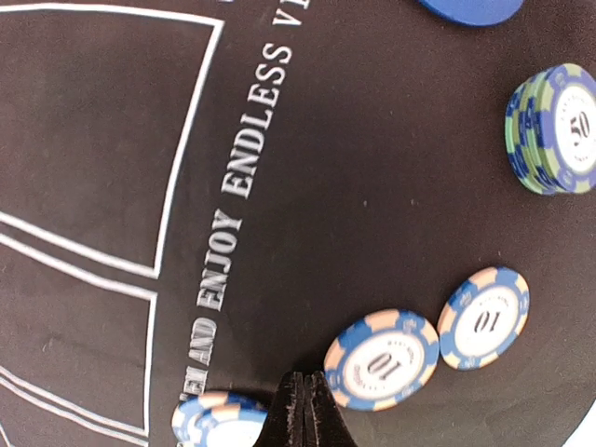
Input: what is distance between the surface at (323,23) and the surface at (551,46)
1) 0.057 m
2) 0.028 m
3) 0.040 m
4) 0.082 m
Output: 4) 0.082 m
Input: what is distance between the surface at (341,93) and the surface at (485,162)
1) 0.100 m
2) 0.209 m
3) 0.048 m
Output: 3) 0.048 m
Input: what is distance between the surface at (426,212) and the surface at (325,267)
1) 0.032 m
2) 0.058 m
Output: 1) 0.032 m
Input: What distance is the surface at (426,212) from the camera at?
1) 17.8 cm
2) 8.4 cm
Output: 2) 8.4 cm
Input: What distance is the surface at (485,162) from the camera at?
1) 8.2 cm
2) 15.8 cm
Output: 1) 8.2 cm
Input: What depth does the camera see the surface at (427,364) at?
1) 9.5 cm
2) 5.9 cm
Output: 1) 9.5 cm
